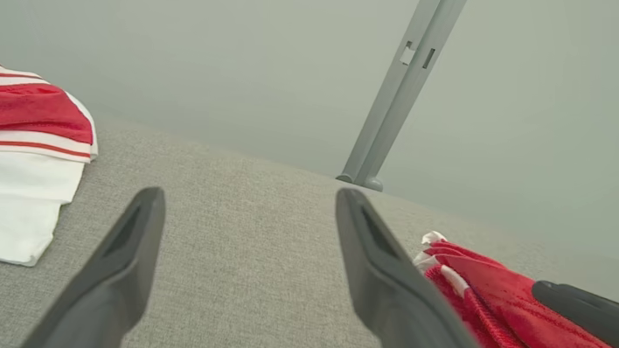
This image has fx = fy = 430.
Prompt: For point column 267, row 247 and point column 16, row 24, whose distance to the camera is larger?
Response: point column 16, row 24

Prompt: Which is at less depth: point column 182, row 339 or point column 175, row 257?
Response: point column 182, row 339

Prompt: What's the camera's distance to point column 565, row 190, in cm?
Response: around 84.3 centimetres

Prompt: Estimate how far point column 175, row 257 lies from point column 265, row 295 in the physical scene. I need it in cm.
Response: around 6.3 centimetres

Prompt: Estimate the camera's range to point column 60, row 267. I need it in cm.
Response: around 22.4 centimetres

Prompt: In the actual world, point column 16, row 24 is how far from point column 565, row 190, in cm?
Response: around 95.8 centimetres

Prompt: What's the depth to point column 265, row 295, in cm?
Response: around 27.2 centimetres

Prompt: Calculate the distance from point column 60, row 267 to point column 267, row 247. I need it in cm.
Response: around 14.3 centimetres

